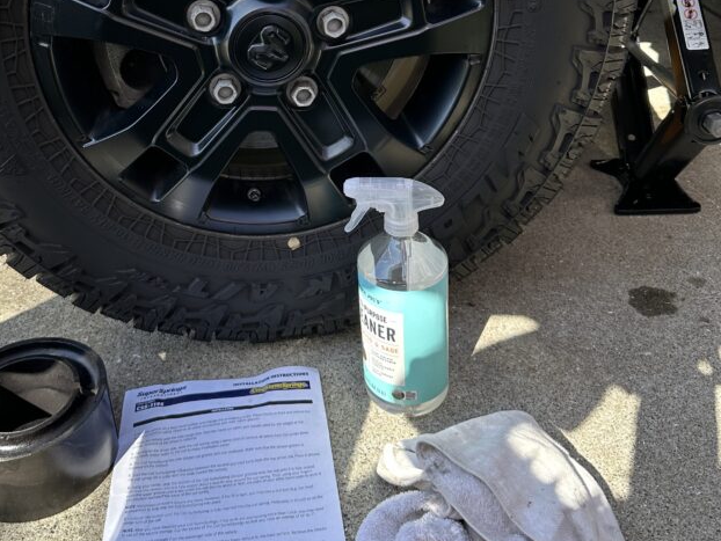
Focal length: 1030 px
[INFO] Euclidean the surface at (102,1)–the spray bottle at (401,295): 16.7 inches
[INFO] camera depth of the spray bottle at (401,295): 40.7 inches
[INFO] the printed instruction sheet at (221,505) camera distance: 39.2 inches
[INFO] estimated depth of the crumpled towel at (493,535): 35.6 inches
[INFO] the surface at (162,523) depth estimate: 38.7 inches
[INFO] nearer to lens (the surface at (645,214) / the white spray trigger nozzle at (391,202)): the white spray trigger nozzle at (391,202)
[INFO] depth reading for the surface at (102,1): 41.3 inches
